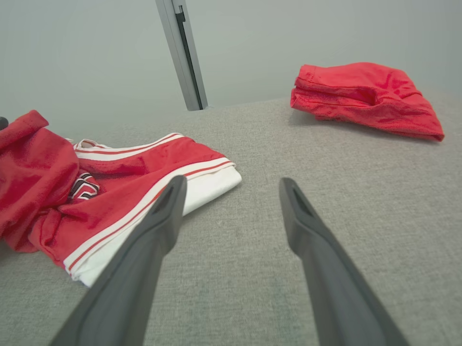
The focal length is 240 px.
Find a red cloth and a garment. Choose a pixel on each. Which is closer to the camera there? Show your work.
Red cloth: at (362, 92), depth ≈ 25.0 cm
Garment: at (45, 193), depth ≈ 19.0 cm
Comparison: 19.0 < 25.0
Closer: garment
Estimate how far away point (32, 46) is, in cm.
59.0
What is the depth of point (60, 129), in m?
0.74
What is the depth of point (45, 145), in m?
0.22
